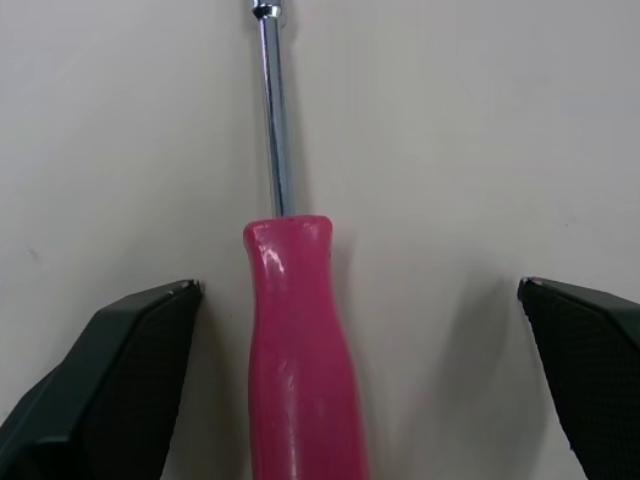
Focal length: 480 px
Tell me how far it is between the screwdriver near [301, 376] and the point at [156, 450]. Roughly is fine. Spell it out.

twenty-seven millimetres

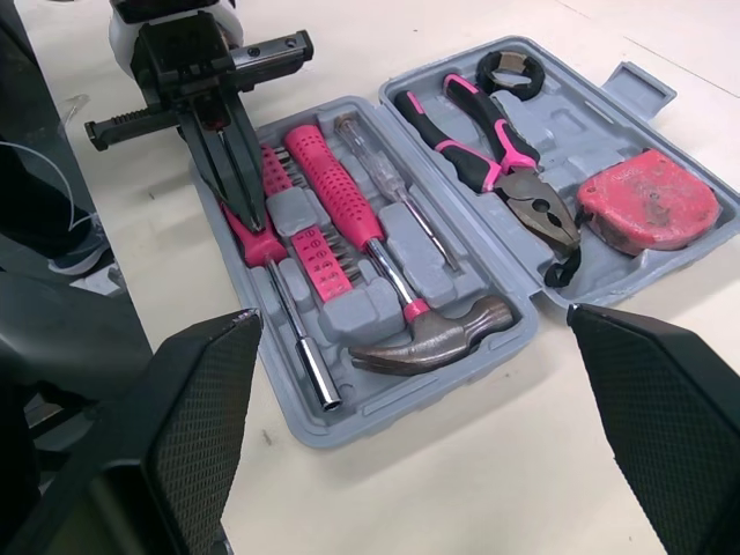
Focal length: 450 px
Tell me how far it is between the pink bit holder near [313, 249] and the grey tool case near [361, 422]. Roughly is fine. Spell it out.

ninety-three millimetres

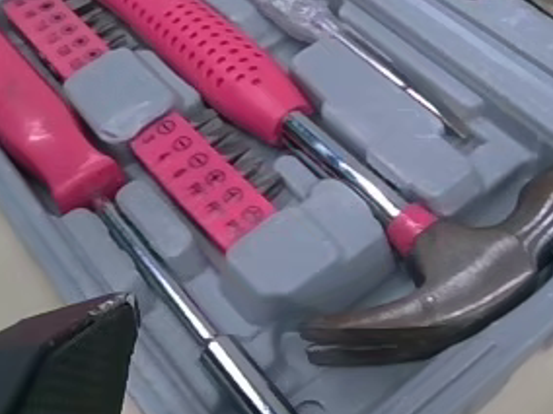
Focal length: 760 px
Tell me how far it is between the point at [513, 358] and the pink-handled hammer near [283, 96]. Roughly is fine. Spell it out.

ninety-five millimetres

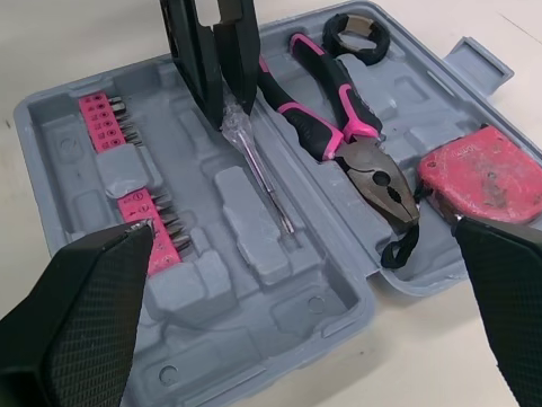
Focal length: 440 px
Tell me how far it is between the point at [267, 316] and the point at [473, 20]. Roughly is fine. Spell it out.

two hundred eighty-three millimetres

